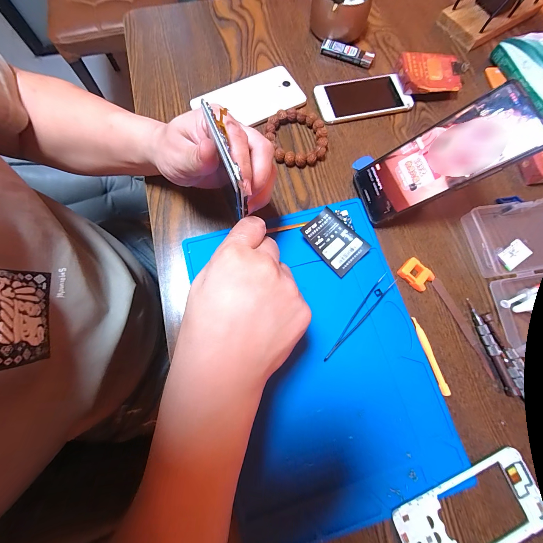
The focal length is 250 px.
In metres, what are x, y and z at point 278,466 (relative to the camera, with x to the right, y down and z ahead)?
(0.007, 0.190, 0.243)

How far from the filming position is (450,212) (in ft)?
1.056

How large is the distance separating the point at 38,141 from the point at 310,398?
0.424 metres

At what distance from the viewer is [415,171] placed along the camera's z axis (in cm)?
28.0

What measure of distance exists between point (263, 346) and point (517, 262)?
1.117ft

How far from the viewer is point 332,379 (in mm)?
264

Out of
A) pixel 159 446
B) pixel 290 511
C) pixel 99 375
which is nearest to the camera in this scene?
pixel 159 446

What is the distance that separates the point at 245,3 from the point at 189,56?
5.90 inches

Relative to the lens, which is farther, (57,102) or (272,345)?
(57,102)

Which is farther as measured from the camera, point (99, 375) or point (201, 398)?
point (99, 375)

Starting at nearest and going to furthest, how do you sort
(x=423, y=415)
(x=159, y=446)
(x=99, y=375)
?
(x=159, y=446) < (x=423, y=415) < (x=99, y=375)

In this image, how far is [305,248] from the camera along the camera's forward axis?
0.300 metres

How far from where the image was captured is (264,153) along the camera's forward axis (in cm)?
20.4

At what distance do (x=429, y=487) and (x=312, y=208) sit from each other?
1.019 feet

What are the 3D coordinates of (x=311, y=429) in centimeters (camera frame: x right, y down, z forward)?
(4.1, 15.9, 25.1)

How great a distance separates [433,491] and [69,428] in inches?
14.14

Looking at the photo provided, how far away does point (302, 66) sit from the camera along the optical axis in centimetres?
37.9

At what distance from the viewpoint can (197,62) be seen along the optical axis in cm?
37.3

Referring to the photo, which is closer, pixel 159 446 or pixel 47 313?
pixel 159 446

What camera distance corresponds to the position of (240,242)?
0.172 m

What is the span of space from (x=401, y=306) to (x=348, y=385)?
0.353ft

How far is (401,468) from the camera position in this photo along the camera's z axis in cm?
24.4

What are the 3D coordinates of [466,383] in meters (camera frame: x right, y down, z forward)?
(0.210, 0.120, 0.268)
